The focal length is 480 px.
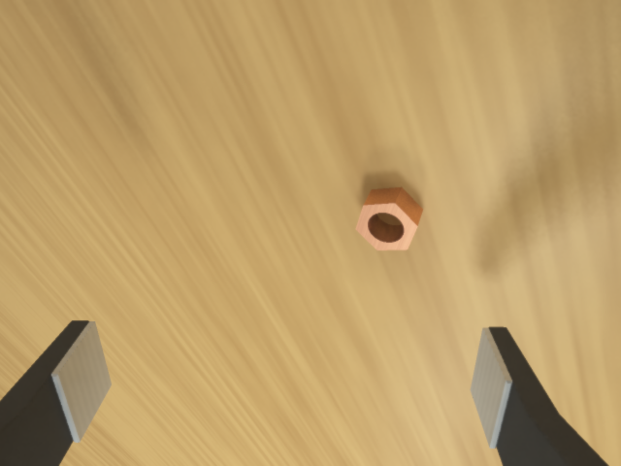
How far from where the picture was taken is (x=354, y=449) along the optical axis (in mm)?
237

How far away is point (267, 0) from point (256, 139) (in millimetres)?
39

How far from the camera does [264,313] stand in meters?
0.195

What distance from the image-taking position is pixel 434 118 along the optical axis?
11.9 centimetres

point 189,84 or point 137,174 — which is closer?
point 189,84

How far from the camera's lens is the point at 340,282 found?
0.551 ft

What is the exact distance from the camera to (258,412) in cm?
25.0

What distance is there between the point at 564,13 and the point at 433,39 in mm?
27

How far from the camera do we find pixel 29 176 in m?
0.196

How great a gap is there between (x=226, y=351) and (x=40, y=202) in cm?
10.2

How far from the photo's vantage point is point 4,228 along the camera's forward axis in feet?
0.748

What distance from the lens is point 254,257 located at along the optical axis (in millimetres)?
176

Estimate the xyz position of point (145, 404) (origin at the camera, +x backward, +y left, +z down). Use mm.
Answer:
(-297, 100, 104)

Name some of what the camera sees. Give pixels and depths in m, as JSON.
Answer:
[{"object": "nut", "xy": [383, 230], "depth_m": 0.142}]

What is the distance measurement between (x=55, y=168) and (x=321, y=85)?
118 mm

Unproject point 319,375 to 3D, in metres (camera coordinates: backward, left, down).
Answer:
(-0.208, -0.004, 0.062)
